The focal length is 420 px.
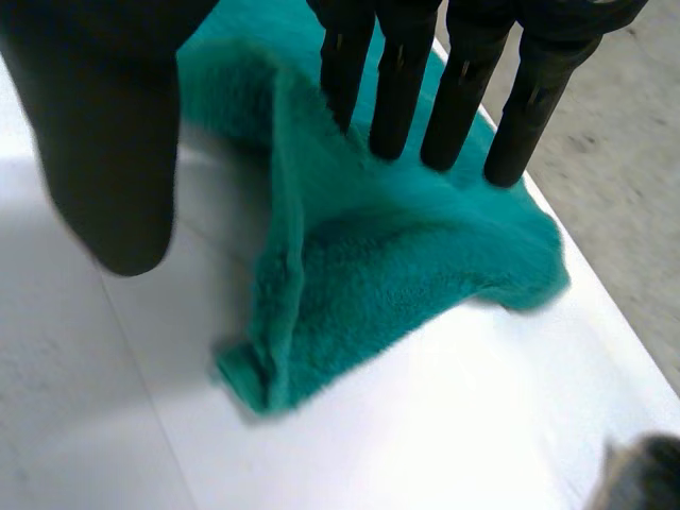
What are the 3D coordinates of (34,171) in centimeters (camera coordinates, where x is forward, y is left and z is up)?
(10.8, 7.8, 2.1)

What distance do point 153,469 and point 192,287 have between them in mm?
47

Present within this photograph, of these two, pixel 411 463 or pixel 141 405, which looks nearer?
pixel 141 405

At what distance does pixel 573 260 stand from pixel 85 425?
49.1 cm

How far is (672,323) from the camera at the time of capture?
48.4cm

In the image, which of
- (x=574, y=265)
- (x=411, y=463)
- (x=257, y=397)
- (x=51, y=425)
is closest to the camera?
(x=51, y=425)

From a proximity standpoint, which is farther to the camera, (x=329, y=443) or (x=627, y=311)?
(x=627, y=311)

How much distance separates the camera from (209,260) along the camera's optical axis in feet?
0.417

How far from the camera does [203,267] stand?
0.410 ft

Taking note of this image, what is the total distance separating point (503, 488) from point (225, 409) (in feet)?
0.419

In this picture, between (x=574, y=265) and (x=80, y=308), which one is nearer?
(x=80, y=308)

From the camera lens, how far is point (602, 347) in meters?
0.369

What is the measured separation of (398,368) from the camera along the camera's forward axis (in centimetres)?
16.5

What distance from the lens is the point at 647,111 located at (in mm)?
464

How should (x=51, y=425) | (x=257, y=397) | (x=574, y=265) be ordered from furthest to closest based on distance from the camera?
1. (x=574, y=265)
2. (x=257, y=397)
3. (x=51, y=425)

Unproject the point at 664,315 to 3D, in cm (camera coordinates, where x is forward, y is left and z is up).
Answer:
(48.7, -38.6, -7.5)

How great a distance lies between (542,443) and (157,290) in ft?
0.652

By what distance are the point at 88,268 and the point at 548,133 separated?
559 millimetres

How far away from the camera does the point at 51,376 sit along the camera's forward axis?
0.290ft

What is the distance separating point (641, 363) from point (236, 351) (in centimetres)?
48.9

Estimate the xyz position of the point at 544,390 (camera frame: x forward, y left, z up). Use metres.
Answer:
(0.240, -0.120, -0.080)

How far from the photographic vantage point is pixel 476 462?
0.168 metres

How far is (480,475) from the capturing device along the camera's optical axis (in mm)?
165
